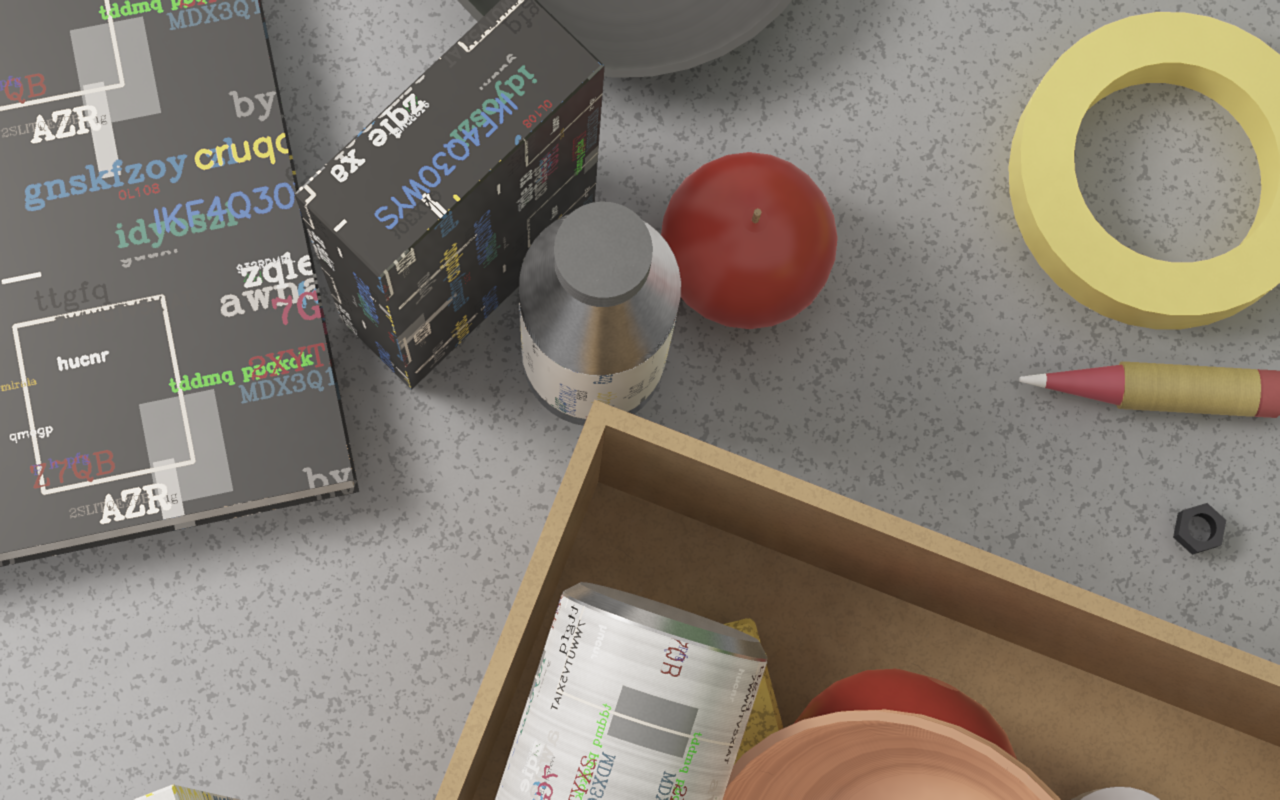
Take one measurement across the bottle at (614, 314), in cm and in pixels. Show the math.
Physical size ≈ 5.0 cm
Edge pixels: (520, 314), (676, 314)
Apparent size = 676 − 520 = 156 px
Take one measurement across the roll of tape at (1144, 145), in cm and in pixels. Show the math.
Physical size ≈ 11.6 cm
Edge pixels: (1144, 14), (1144, 327)
Apparent size = 327 − 14 = 313 px
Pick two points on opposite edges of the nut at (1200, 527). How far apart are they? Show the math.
Physical size ≈ 2.0 cm
Edge pixels: (1173, 536), (1225, 520)
Apparent size = √((1225 − 1173)² + (536 − 520)²) = 54 px
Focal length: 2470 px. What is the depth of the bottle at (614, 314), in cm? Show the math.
Distance from the camera = focal length × physical size ÷ apparent size = 2470 × 5.0 ÷ 156 = 79.2 cm
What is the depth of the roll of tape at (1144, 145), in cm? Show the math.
Distance from the camera = focal length × physical size ÷ apparent size = 2470 × 11.6 ÷ 313 = 91.5 cm
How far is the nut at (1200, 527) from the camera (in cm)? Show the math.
Distance from the camera = focal length × physical size ÷ apparent size = 2470 × 2.0 ÷ 54 = 91.5 cm
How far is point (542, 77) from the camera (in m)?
0.743
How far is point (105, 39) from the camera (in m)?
0.891
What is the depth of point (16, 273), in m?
0.874
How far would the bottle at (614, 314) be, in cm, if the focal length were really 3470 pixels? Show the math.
Distance from the camera = focal length × physical size ÷ apparent size = 3470 × 5.0 ÷ 156 = 111.2 cm
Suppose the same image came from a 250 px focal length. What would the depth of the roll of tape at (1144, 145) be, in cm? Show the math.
Distance from the camera = focal length × physical size ÷ apparent size = 250 × 11.6 ÷ 313 = 9.3 cm
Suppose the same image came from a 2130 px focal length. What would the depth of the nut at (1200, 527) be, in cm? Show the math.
Distance from the camera = focal length × physical size ÷ apparent size = 2130 × 2.0 ÷ 54 = 78.9 cm
